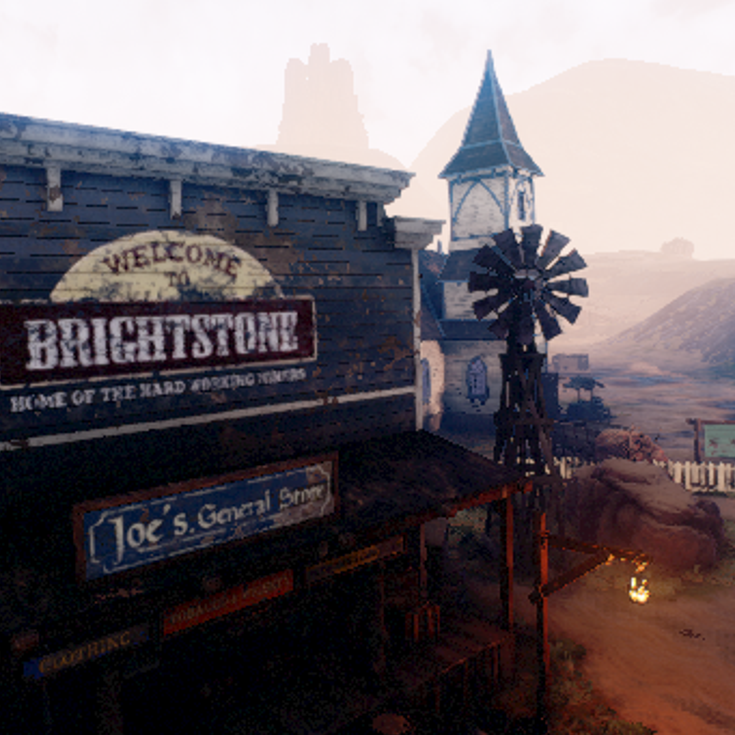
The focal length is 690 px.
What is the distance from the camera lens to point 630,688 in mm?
12321

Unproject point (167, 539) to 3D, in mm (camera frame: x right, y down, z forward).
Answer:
(-2207, 1881, 7395)

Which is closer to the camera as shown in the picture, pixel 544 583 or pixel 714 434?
pixel 544 583

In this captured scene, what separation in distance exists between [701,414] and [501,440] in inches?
1089

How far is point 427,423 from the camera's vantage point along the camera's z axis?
36.8 m

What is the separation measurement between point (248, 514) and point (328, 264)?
16.0ft

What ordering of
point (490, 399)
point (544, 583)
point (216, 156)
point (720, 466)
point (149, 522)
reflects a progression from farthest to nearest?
point (490, 399)
point (720, 466)
point (544, 583)
point (216, 156)
point (149, 522)

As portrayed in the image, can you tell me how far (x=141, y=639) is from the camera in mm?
7254

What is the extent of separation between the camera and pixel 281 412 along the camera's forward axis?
10.9 metres

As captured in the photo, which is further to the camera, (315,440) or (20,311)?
(315,440)

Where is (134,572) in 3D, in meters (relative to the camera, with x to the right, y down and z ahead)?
(-2.47, 2.16, 7.11)

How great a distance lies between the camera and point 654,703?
11.9 m

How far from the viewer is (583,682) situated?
40.7 ft

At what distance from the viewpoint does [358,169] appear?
11375mm

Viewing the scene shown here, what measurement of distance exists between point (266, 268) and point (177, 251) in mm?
1548

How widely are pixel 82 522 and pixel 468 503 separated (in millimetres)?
6130

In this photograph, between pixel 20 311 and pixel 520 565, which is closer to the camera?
pixel 20 311

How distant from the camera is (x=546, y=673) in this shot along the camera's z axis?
36.1ft

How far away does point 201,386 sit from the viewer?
9.86 metres

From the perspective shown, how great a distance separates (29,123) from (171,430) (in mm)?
4349

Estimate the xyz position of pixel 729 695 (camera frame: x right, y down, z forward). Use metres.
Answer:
(5.91, 5.40, 12.20)

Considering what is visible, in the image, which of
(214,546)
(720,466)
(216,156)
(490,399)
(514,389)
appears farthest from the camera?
(490,399)

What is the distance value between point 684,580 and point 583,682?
5.91 meters
